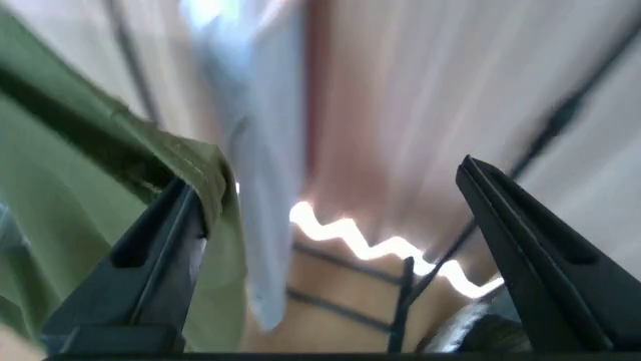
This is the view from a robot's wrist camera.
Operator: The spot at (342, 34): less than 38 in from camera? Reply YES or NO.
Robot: YES
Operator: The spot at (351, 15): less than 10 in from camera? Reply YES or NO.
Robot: NO
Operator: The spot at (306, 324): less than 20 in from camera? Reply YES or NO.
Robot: NO
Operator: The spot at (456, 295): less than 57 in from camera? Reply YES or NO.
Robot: YES
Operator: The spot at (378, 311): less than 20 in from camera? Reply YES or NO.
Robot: NO
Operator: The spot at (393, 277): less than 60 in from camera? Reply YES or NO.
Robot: YES
